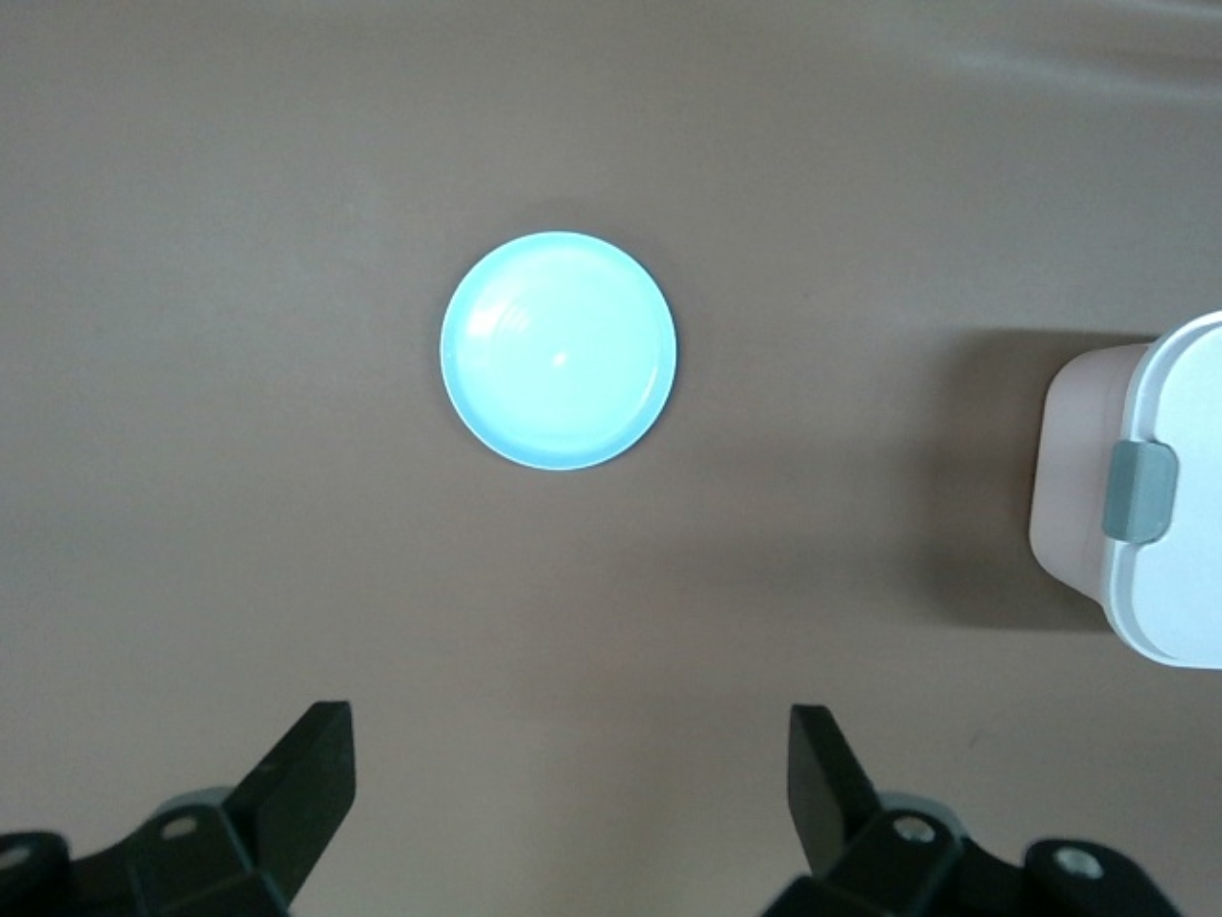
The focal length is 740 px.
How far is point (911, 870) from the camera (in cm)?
9.6
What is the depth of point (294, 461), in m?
0.60
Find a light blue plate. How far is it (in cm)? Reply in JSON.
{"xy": [558, 333], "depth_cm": 59.0}
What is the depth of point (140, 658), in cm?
61.9
